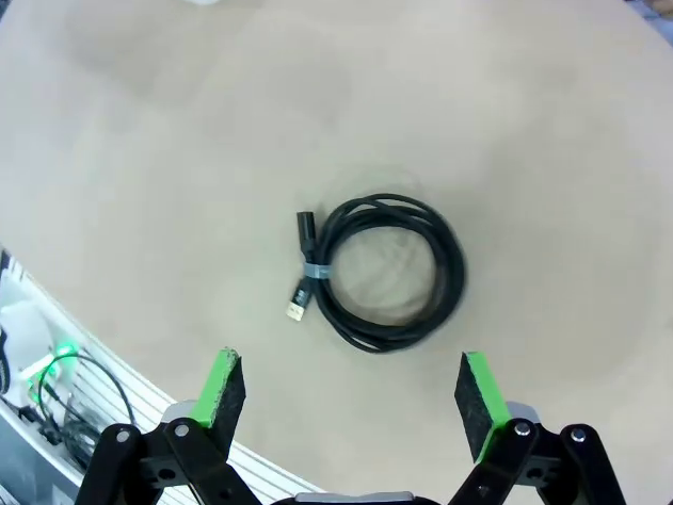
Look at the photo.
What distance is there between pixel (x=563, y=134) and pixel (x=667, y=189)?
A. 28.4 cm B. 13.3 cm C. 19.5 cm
B. 13.3 cm
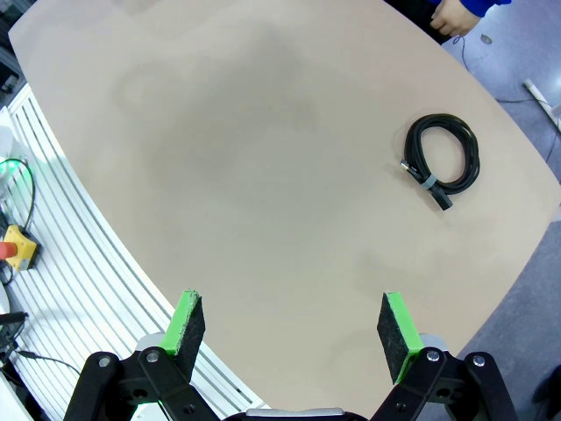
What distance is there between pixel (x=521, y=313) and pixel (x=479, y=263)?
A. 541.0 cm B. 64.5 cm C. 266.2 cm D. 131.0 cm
D. 131.0 cm
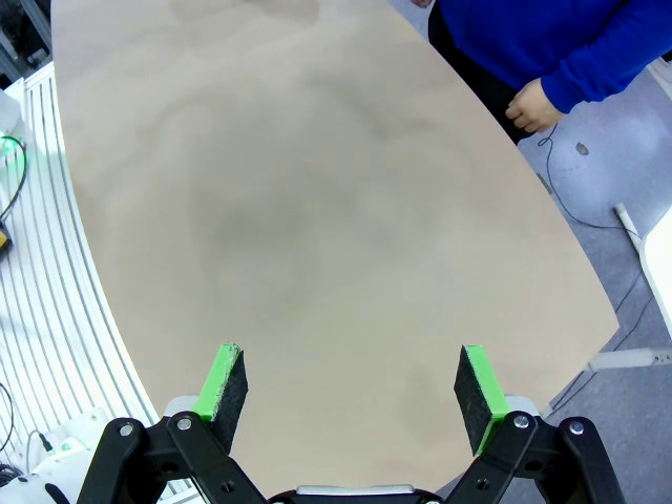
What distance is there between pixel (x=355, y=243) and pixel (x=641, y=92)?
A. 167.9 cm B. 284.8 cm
B. 284.8 cm
